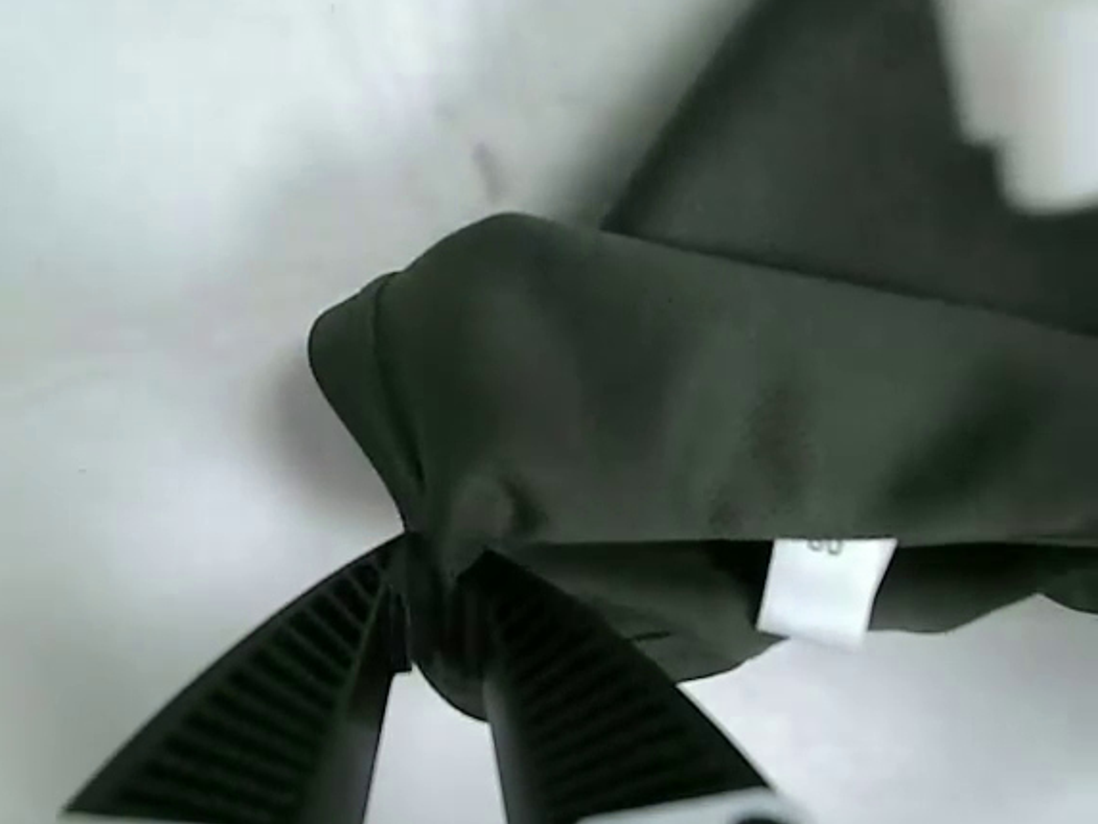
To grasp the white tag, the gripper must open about 2.0 cm.
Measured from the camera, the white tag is 16.4 cm away.
